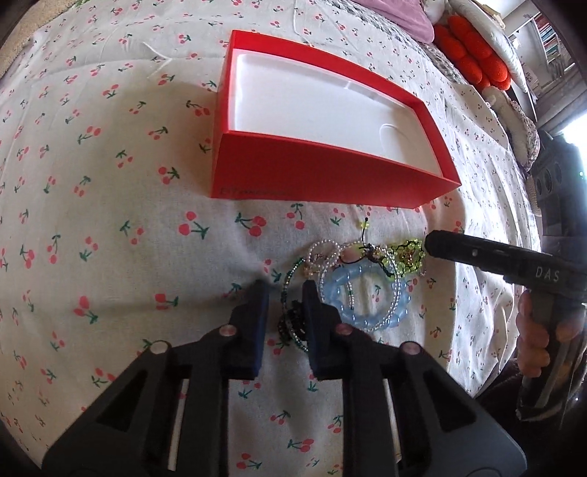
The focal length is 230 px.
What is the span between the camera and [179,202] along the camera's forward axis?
0.353ft

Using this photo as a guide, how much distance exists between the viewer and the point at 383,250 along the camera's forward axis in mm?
157

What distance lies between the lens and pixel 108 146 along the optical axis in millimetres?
98

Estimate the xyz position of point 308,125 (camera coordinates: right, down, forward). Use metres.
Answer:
(0.013, -0.058, 0.114)

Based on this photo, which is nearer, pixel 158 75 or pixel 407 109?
pixel 158 75

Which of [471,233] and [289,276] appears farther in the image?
[471,233]

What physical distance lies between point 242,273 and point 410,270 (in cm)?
13.5

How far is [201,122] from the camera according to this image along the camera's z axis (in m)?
0.125

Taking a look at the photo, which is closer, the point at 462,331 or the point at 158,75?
the point at 158,75

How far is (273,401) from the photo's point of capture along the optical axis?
101 mm

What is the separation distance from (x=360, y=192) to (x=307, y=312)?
0.082 m

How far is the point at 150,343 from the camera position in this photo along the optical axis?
3.43 inches

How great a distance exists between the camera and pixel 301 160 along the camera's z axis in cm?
9.5

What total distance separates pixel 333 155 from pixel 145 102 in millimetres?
126

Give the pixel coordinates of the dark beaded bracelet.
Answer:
(292, 323)

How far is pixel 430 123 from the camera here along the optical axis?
6.11 inches

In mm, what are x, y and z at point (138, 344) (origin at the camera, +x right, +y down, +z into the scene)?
(-72, 56, 85)

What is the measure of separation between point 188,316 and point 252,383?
0.050m
